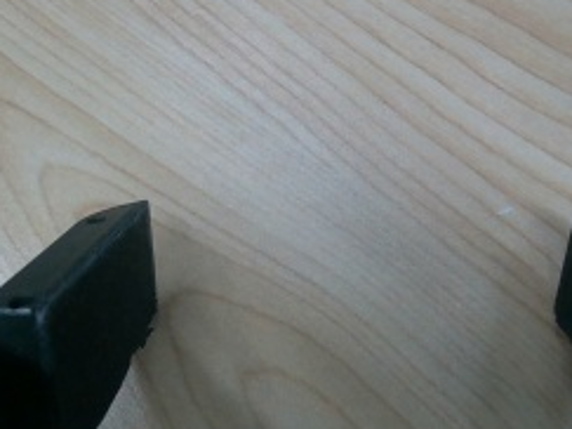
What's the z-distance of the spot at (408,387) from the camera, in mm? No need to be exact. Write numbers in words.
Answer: Ninety-four millimetres.
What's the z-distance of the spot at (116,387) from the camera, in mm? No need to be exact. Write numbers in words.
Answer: Eighty millimetres.
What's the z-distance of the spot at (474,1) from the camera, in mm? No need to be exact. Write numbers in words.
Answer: One hundred forty millimetres.
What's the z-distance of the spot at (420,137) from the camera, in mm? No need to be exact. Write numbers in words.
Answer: One hundred nineteen millimetres.
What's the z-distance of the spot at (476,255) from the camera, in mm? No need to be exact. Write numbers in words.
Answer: One hundred five millimetres.
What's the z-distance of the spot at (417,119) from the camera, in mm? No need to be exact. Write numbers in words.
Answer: One hundred twenty-two millimetres.
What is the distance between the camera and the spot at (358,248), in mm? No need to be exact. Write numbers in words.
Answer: One hundred seven millimetres.
